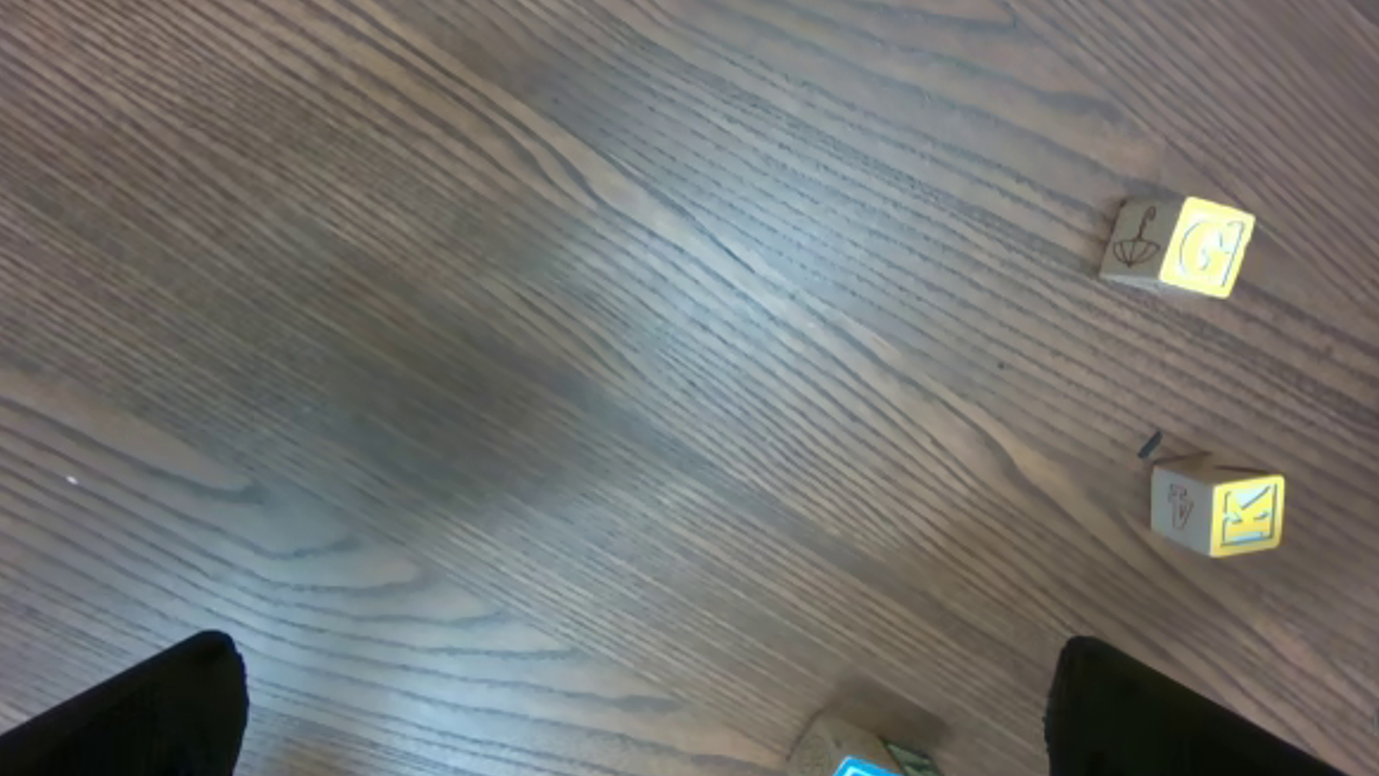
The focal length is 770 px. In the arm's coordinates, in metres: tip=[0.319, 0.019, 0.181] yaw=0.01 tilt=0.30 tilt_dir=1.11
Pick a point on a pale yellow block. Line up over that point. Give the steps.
Pale yellow block: pixel (1216, 501)
Where the gripper would land: (563, 400)
Offset right in the image ≈ 0.245 m
Offset up in the image ≈ -0.036 m
Image right, in the arm's axes = (cos(yaw), sin(yaw)) = (cos(0.01), sin(0.01)) = (1.000, 0.010)
Image up, in the arm's axes = (-sin(yaw), cos(yaw)) = (-0.010, 1.000)
Move = offset right · image right + offset up · image up = 0.245 · (1.000, 0.010) + (-0.036) · (-0.010, 1.000) = (0.245, -0.034) m
Target = tip + move = (0.319, 0.019) + (0.245, -0.034) = (0.564, -0.015) m
Length of the move = √(0.245² + (-0.034)²) = 0.247 m
Lined up before the move (within 0.02 m)? 0.247 ≥ 0.02, so no
